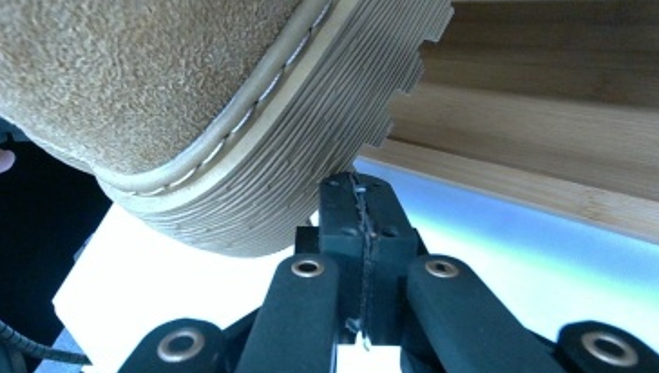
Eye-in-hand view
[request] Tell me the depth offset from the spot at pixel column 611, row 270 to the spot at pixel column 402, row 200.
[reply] roughly 7.9 cm
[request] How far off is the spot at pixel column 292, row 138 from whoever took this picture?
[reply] roughly 10.7 cm
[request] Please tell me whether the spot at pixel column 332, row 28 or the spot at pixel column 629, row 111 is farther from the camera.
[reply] the spot at pixel column 629, row 111
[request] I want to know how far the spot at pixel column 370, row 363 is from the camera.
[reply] roughly 26.1 cm
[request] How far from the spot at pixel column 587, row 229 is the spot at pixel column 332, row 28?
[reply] roughly 21.2 cm
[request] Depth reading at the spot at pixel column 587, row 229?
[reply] roughly 23.3 cm
